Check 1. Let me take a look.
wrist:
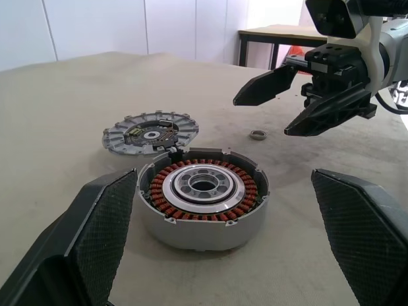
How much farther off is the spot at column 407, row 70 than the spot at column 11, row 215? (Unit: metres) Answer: Approx. 0.055 m.
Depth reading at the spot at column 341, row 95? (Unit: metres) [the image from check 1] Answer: Approx. 0.219 m.
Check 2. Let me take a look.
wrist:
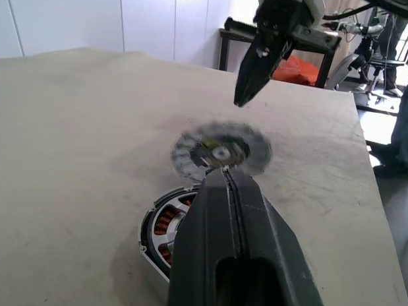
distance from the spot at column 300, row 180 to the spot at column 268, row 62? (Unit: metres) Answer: Approx. 0.119 m.
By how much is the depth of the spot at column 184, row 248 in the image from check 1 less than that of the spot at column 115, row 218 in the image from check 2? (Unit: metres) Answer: 0.030 m.
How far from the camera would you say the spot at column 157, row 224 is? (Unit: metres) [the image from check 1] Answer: Approx. 0.164 m.
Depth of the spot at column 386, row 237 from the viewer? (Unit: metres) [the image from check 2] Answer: Approx. 0.196 m.
